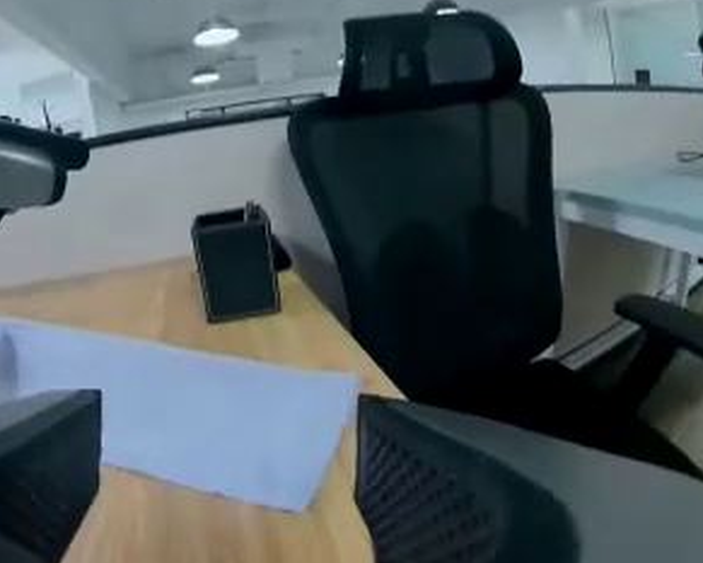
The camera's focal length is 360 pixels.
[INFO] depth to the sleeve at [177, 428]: 25.5 cm
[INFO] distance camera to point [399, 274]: 65.1 cm
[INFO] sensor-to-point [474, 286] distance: 69.4 cm
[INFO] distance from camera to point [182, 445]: 24.0 cm
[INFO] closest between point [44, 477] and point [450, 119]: point [44, 477]
